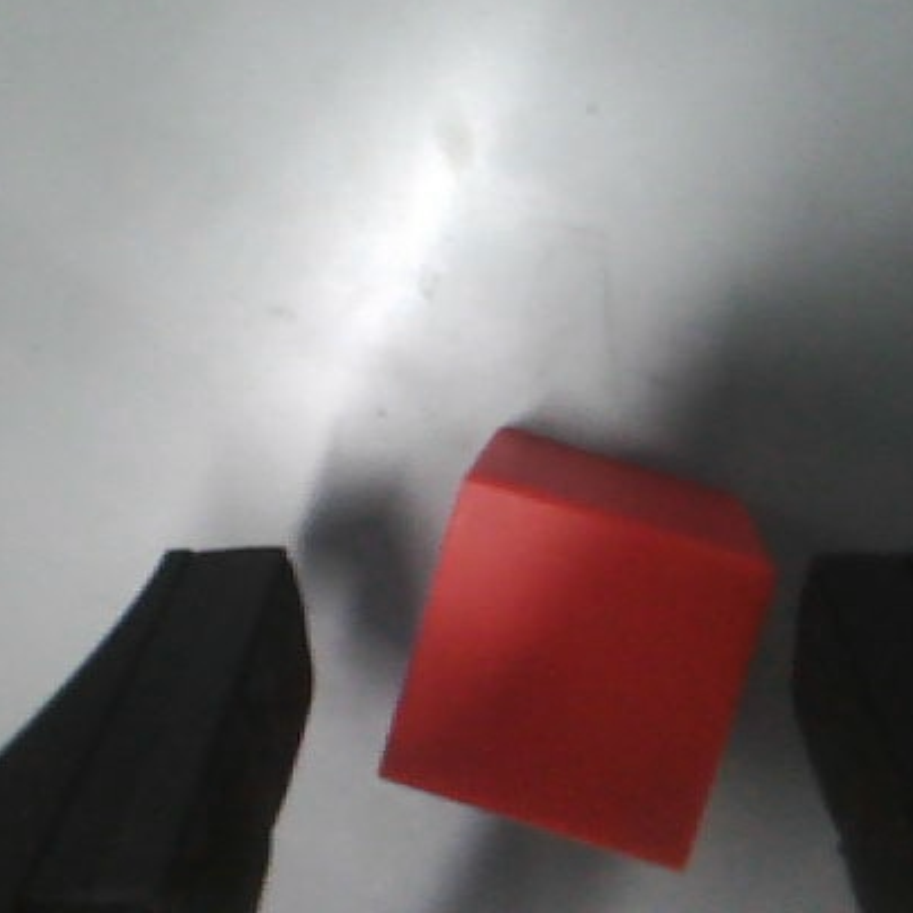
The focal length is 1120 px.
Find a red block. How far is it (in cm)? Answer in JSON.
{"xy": [605, 587], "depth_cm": 12.4}
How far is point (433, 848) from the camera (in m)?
0.173
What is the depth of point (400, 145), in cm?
16.5
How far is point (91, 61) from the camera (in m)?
0.170
